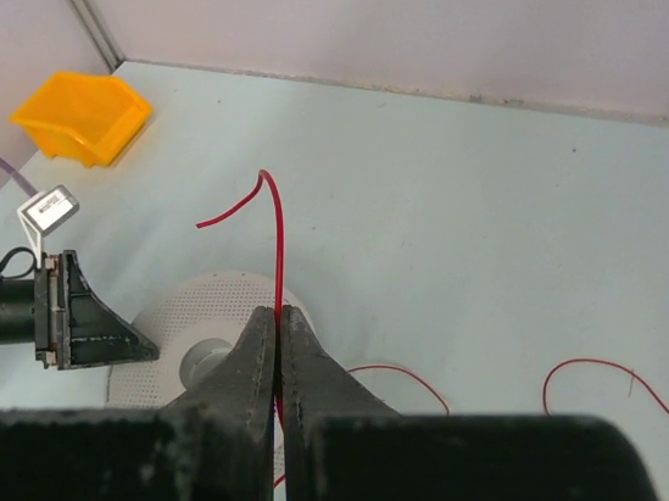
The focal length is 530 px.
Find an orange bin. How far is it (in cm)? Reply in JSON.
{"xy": [84, 113], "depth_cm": 81.5}
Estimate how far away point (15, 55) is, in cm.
84.7
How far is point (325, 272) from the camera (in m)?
0.570
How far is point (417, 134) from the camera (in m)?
0.658
